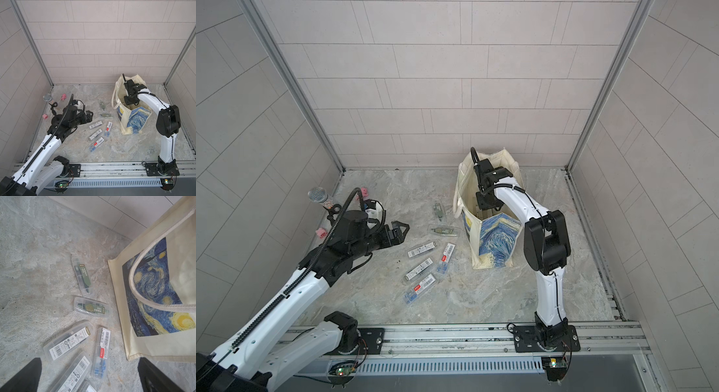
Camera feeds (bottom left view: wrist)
1. What's the distance from my viewpoint to the cream canvas bag at [193, 281]?
A. 13cm B. 19cm
B.
2. Alignment to the cream canvas bag at [193, 281], two components please: lateral and vertical.
A. 18cm to the left, 3cm up B. 18cm to the right, 3cm up C. 18cm to the left, 3cm down D. 18cm to the right, 3cm down
B.
